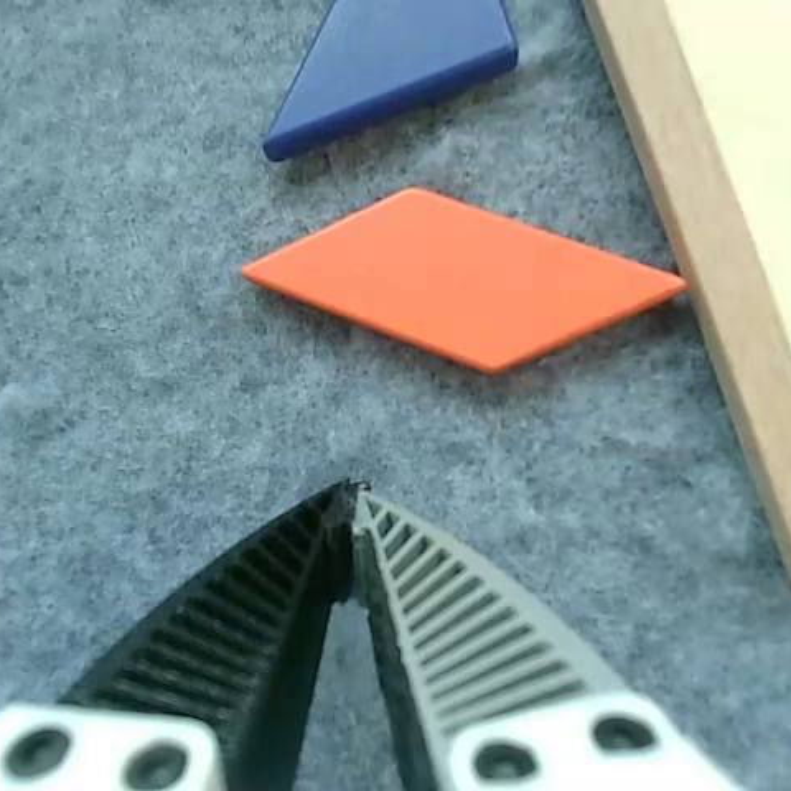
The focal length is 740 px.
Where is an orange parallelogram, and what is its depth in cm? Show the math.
Location: (485, 289)
Opposite edges: (438, 353), (486, 211)
Span in pixels = √((486 − 438)² + (353 − 211)²) = 150 px
True span ≈ 2.5 cm
Depth = focal length × true span ÷ span in pixels = 740 × 2.5 ÷ 150 = 12.3 cm
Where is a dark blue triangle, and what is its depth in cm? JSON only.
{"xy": [383, 58], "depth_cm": 12.8}
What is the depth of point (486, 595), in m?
0.09
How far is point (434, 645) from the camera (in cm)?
8.7
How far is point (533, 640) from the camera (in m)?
0.09
